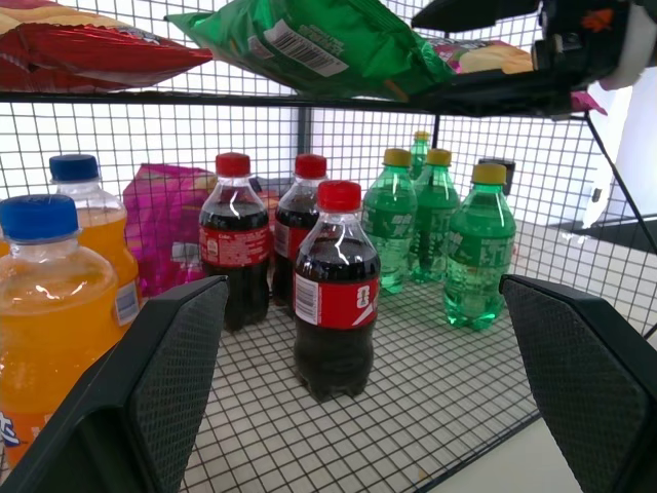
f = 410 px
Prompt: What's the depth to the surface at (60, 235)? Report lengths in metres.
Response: 0.181 metres.

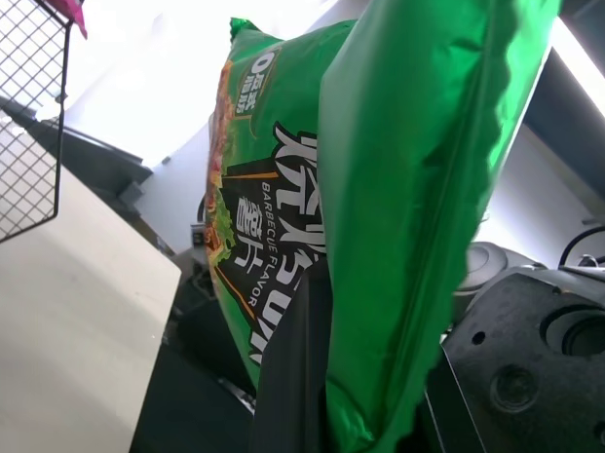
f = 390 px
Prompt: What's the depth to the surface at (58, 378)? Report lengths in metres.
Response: 0.315 metres.

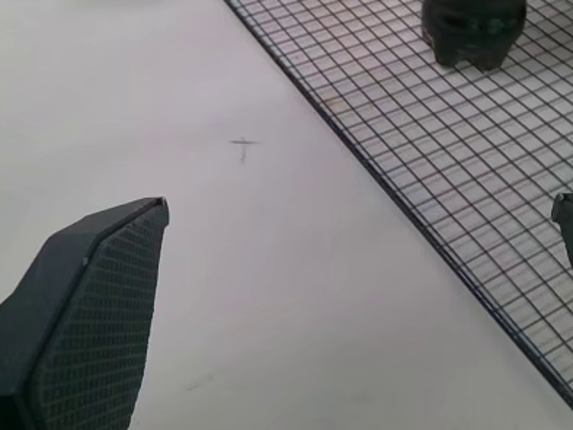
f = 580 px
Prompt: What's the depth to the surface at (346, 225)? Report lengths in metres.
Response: 0.271 metres.

